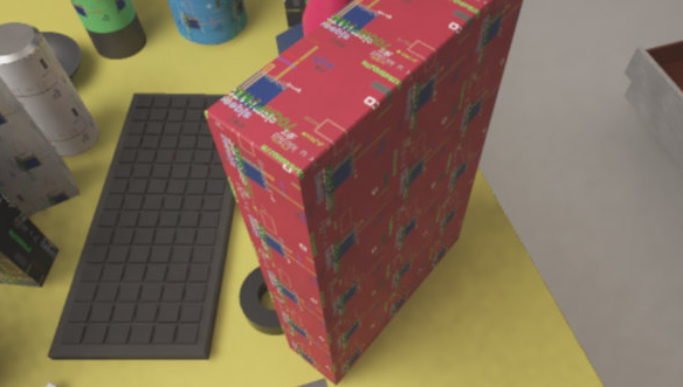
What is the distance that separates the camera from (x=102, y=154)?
612 millimetres

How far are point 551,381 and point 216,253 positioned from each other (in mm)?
319

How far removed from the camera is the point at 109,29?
661 mm

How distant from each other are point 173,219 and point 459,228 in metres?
0.270

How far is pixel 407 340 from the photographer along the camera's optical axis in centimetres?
47.7

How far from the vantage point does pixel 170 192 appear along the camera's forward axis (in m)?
0.559

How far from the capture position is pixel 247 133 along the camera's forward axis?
23.0 centimetres

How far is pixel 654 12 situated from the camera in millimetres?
1843

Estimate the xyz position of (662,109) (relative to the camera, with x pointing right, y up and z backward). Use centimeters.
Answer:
(78.6, 20.6, -129.6)

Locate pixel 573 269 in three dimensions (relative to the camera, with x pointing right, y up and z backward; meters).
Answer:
(0.570, -0.187, -1.303)

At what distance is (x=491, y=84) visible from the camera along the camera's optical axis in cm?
34.9

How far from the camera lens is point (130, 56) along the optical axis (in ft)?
2.287

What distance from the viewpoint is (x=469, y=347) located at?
0.470 metres

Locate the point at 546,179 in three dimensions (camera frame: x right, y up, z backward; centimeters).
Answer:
(55.9, 3.8, -146.0)
